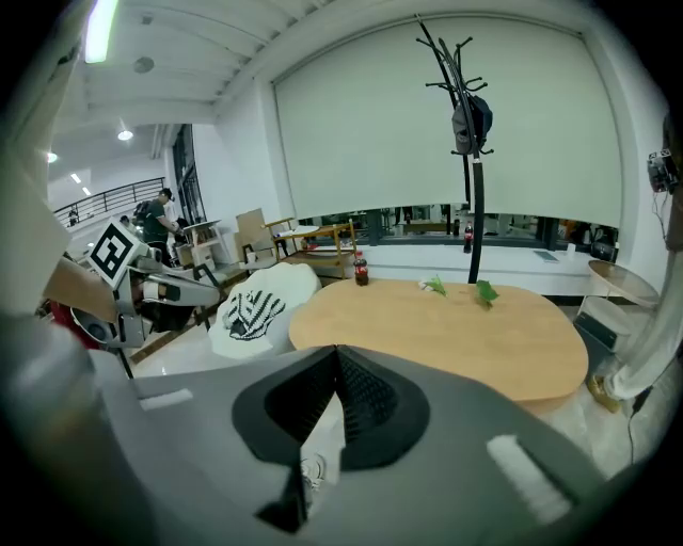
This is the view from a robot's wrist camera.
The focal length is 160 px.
Looking through the camera, the surface at (344, 219) is about 2.20 m away.
The distance from the camera to the surface at (285, 156) is 1.63 m.
The estimated depth of the surface at (447, 299) from the camera is 0.52 m.
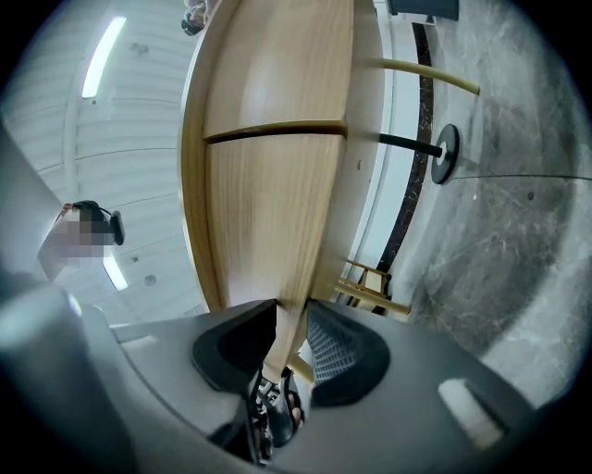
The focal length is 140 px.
Looking through the camera, the surface at (186, 253) is about 2.37 m away.
The distance from the camera to the surface at (361, 250) is 1.08 m.
The estimated depth of the surface at (190, 299) from the camera is 2.51 m.
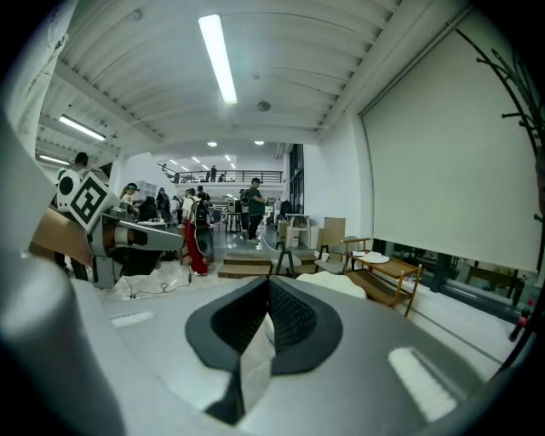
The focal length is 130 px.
Looking through the camera, the surface at (232, 94) is about 1.29 m away.
The distance from the camera to the surface at (325, 201) is 2.50 m.
The estimated depth of the surface at (343, 188) from the camera is 1.86 m.
